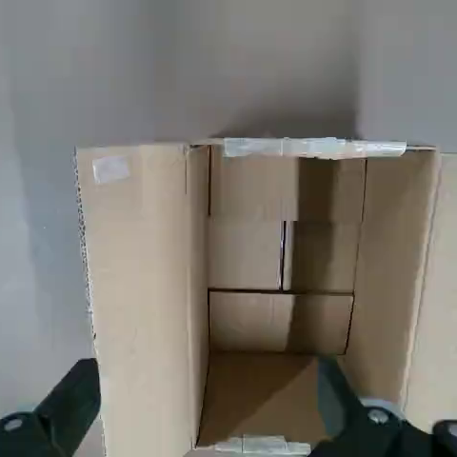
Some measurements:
<question>What is the depth gap between the gripper fingertips and the box at x=278, y=286, along the approach direction only? Tell me briefly.</question>
<answer>15 inches from the fingertips.</answer>
<question>Left or right: which way must the jaws travel to line up with the box at x=278, y=286? Tell me briefly.</question>
<answer>Pretty sure it's right.</answer>
